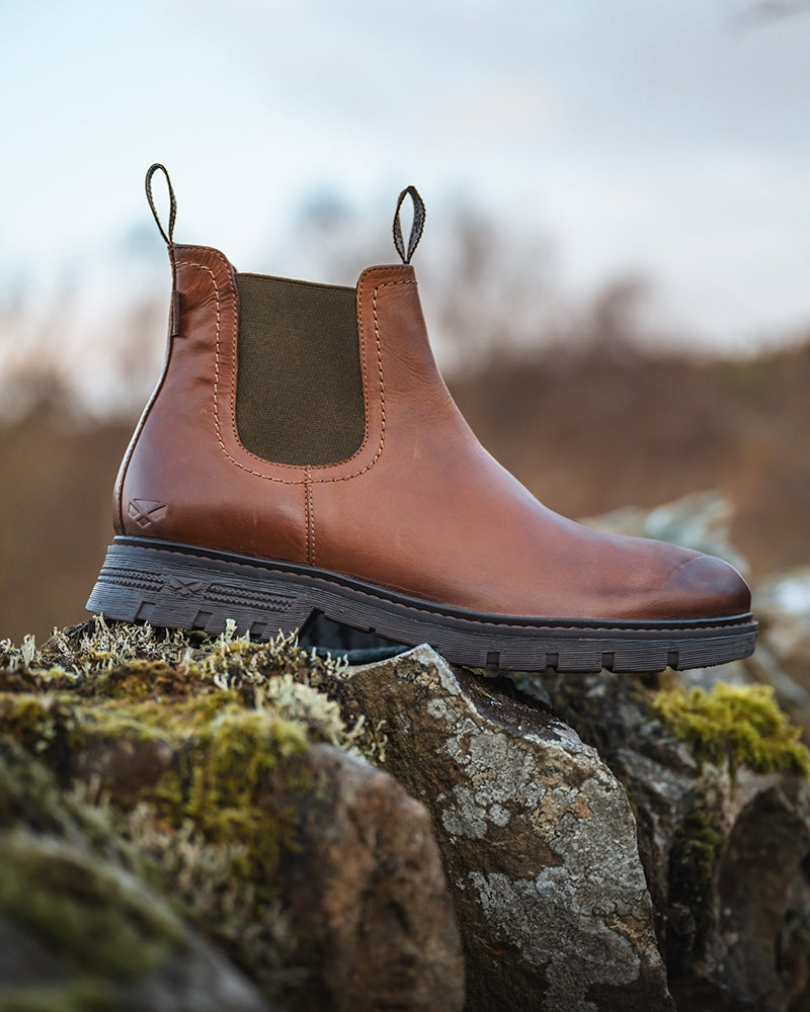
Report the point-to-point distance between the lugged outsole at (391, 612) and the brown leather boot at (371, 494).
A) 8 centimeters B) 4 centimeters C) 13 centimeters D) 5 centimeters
D)

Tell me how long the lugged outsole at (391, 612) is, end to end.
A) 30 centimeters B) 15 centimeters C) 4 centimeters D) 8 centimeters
A)

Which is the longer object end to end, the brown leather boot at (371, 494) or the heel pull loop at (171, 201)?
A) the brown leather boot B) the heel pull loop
A)

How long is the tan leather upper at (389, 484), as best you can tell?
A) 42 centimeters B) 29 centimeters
B)

